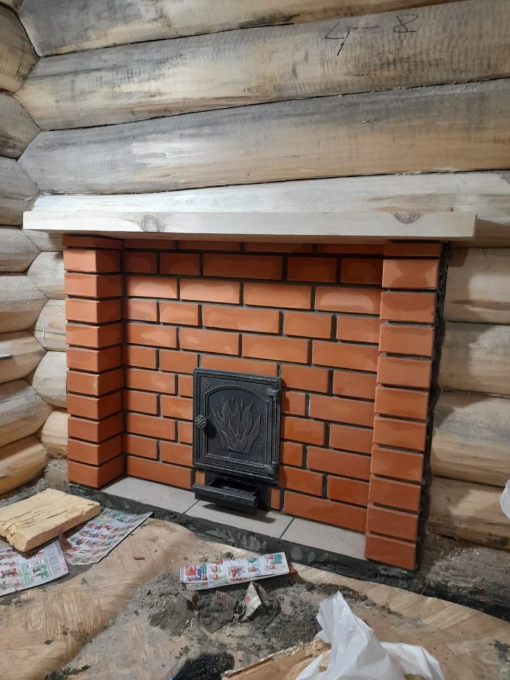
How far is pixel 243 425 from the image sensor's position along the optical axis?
2160mm

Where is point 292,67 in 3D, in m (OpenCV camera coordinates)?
(0.13, -0.98, 1.76)

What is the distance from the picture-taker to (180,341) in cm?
228

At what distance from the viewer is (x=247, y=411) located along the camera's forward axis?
7.04 feet

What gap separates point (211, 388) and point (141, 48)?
144cm

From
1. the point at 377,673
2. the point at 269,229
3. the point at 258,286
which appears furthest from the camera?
the point at 258,286

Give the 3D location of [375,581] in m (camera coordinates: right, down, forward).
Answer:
(0.46, 0.92, 1.87)

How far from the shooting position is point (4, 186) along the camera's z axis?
2258mm

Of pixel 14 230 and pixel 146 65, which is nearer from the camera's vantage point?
pixel 146 65

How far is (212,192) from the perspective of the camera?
1973mm

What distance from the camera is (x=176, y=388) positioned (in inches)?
91.3

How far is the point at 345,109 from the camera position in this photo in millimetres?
1720

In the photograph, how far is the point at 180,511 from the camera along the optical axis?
86.1 inches

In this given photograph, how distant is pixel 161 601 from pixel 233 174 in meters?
1.62

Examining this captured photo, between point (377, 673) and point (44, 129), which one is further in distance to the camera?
point (44, 129)

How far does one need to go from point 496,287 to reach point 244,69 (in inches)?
47.4

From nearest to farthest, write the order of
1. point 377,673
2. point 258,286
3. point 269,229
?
point 377,673 → point 269,229 → point 258,286

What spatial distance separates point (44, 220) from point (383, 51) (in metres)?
1.48

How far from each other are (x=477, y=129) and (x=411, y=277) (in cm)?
51

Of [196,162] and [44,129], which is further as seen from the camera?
[44,129]

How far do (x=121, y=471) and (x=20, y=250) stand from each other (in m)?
1.20

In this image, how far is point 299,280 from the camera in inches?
79.3

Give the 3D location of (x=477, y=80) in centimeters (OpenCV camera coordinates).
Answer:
(71, -83, 157)
